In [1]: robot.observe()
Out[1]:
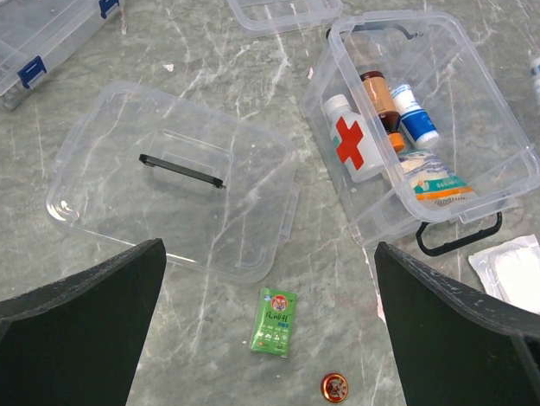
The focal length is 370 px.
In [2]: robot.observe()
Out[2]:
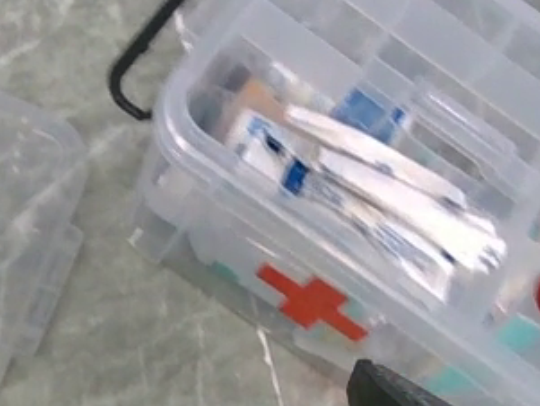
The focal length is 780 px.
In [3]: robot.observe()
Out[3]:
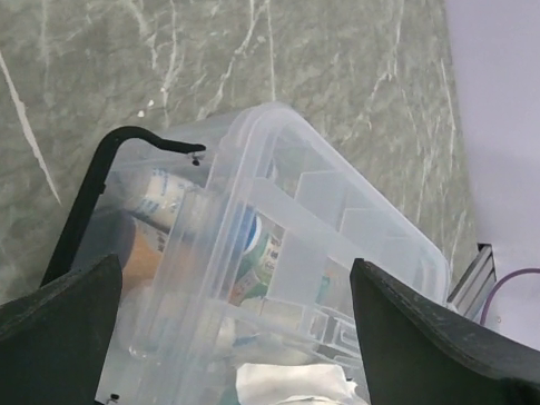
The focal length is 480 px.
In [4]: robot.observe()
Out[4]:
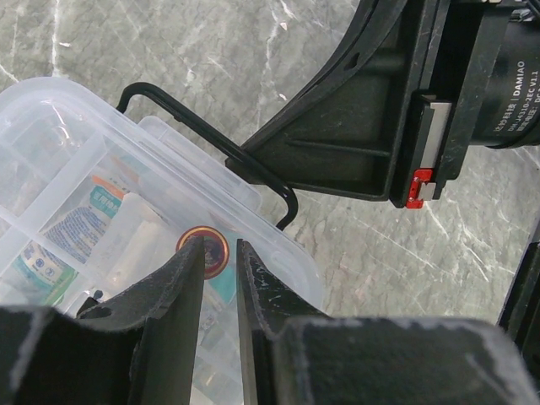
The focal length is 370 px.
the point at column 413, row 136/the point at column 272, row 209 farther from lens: the point at column 272, row 209
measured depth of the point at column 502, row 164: 0.394 m
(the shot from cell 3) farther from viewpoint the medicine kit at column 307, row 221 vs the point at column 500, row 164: the point at column 500, row 164
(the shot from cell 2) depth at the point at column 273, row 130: 0.320 m
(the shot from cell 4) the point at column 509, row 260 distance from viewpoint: 0.371 m
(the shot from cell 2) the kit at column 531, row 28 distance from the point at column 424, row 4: 0.050 m
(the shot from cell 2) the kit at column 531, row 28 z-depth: 0.365 m
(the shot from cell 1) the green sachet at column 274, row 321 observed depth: 0.344 m
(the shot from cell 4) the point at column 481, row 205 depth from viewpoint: 0.375 m
